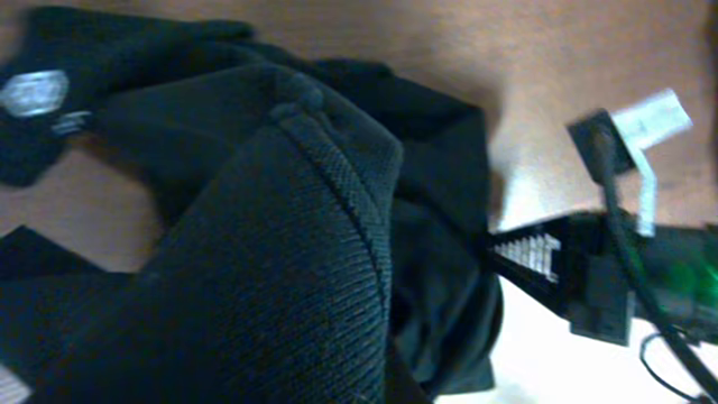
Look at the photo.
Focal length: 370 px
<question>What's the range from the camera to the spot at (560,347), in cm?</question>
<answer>35.2 cm</answer>
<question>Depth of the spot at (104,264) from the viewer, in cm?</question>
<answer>19.3 cm</answer>
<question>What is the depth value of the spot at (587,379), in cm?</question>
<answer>37.8 cm</answer>
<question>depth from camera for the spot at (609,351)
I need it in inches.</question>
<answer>15.2 in</answer>
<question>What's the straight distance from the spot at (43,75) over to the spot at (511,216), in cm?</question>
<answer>31.1 cm</answer>
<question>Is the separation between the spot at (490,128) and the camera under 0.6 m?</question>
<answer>Yes</answer>
